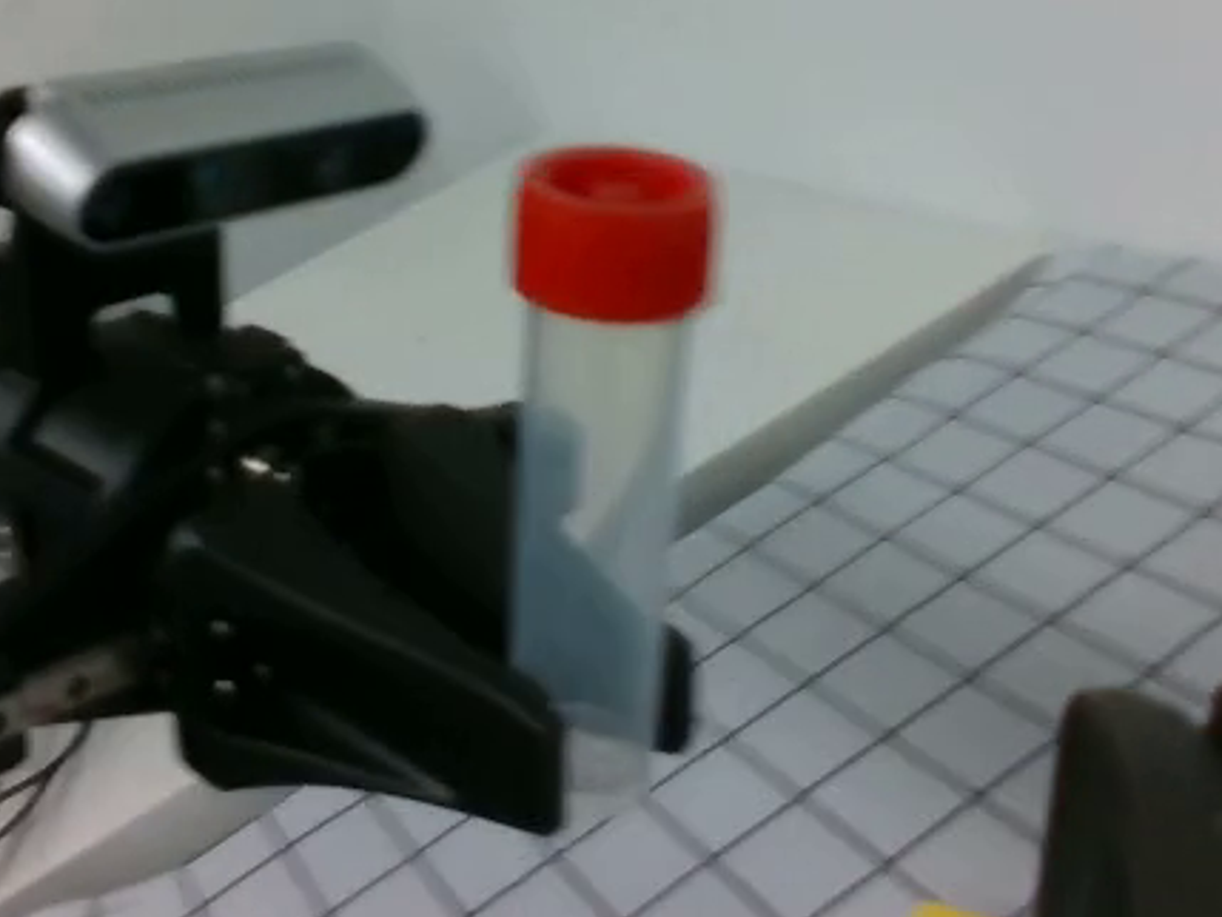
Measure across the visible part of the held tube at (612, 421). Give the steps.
Physical span ≈ 9.8 cm
Endpoints: (607, 785), (616, 150)
Span in the image = √((616 − 607)² + (785 − 150)²) = 635 px
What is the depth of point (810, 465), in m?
0.772
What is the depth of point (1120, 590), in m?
0.623
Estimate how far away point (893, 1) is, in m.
0.889
